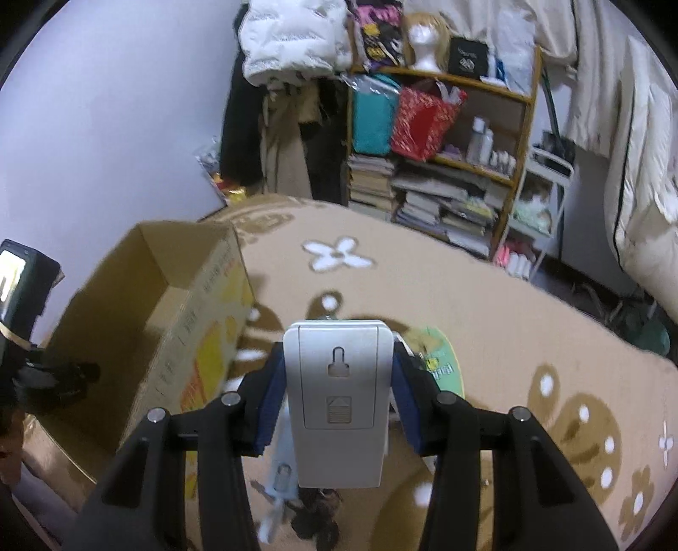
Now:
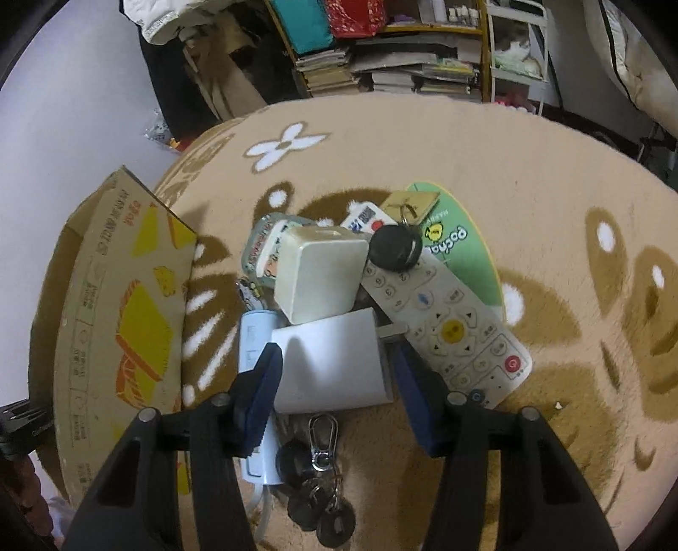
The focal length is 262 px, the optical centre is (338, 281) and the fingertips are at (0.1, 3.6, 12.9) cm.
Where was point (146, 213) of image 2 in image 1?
[234, 269]
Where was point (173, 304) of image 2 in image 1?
[229, 349]
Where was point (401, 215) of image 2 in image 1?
[416, 348]
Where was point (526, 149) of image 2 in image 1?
[510, 315]
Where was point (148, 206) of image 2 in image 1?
[237, 264]
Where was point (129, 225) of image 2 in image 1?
[225, 275]
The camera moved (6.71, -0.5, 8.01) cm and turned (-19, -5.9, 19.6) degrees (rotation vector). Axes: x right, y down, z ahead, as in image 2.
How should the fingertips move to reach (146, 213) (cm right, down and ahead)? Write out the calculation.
In image 1: (234, 269)
Lens distortion: too large to triangulate
Depth ~ 16.2 cm
Right of the camera ~ -15.4 cm
Down from the camera ~ -5.4 cm
Offset = (right, down, depth) - fingertips = (-15.4, -5.4, 16.2) - (0.1, 3.6, 12.9) = (-15.5, -9.0, 3.3) cm
Between the fingers? no
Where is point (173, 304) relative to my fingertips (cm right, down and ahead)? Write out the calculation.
In image 1: (229, 349)
Lens distortion: too large to triangulate
Depth ~ 18.5 cm
Right of the camera ~ -13.7 cm
Down from the camera ~ 1.9 cm
Offset = (right, down, depth) - fingertips = (-13.7, 1.9, 18.5) - (0.1, 3.6, 12.9) = (-13.8, -1.7, 5.6) cm
Between the fingers? no
